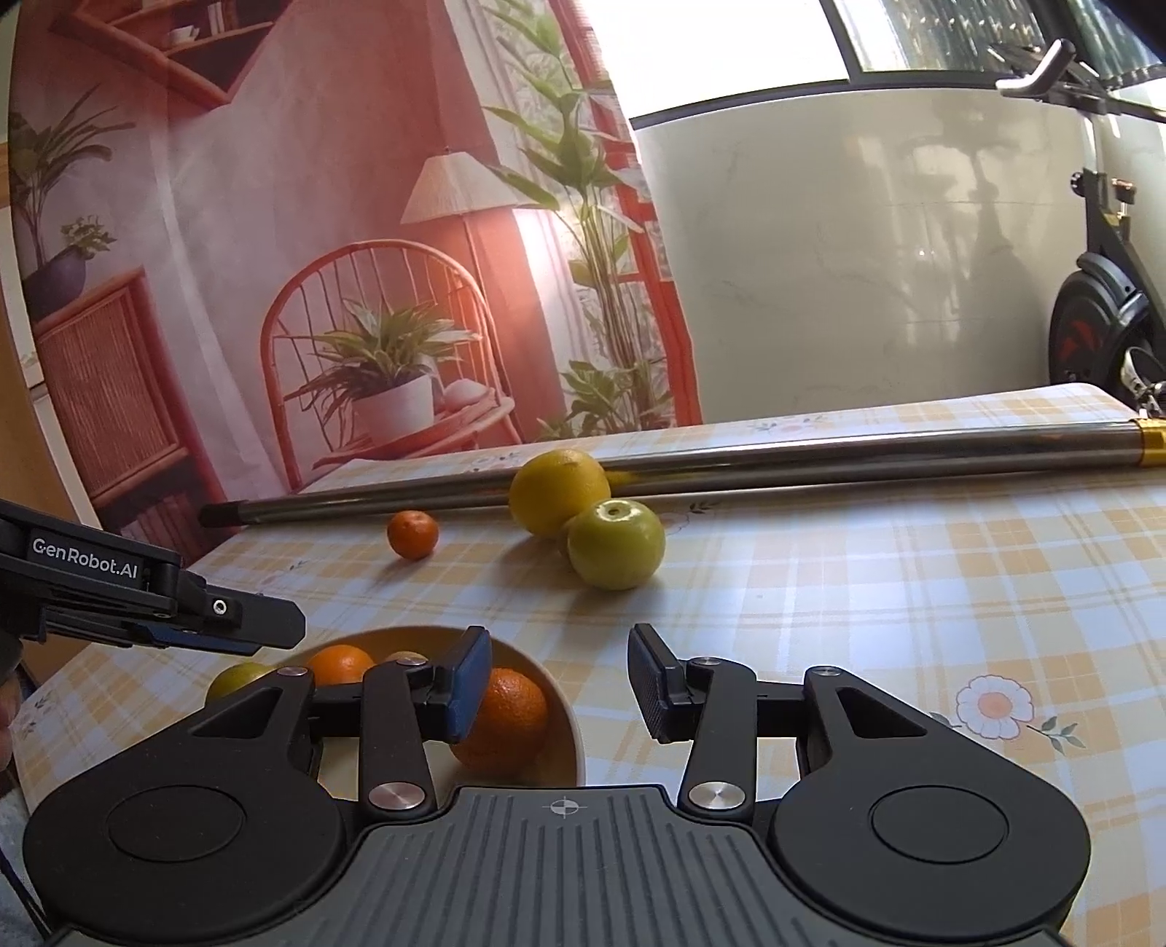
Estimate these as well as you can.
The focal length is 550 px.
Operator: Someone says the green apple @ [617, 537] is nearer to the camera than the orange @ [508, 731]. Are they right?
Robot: no
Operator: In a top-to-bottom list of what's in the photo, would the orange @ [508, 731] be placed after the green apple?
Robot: yes
